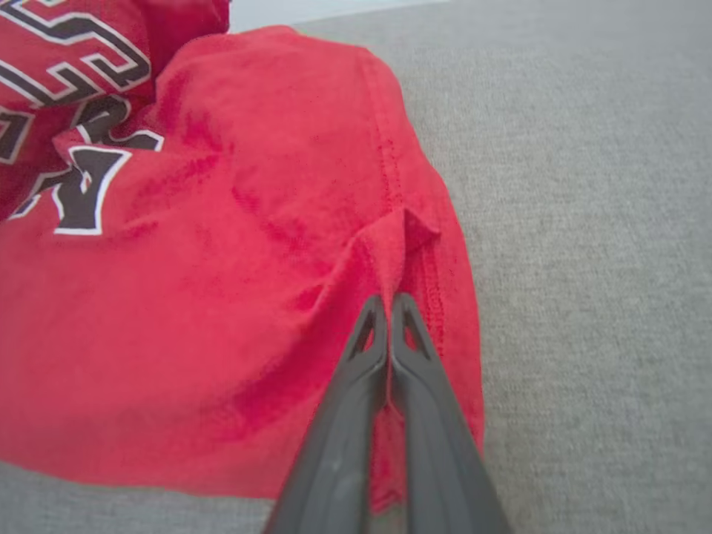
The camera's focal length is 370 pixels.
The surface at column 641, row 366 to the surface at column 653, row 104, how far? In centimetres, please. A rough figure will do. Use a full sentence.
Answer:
The surface at column 641, row 366 and the surface at column 653, row 104 are 13 cm apart.
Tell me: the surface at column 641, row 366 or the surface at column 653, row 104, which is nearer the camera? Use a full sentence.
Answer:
Looking at the surface at column 641, row 366 and the surface at column 653, row 104, what sits nearer the lens is the surface at column 641, row 366.
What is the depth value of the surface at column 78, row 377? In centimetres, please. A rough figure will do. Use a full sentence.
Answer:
The surface at column 78, row 377 has a depth from the camera of 13 cm.
